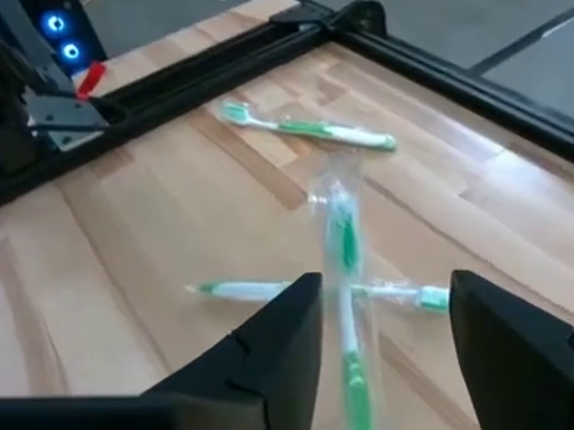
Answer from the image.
> How far is the toothbrush @ (233, 110) displaced sideways from the gripper fingers? A rough figure will do.
left 13 centimeters
> Can you tell how far the toothbrush @ (233, 110) is from the camera? A rough figure will do.
49 centimeters
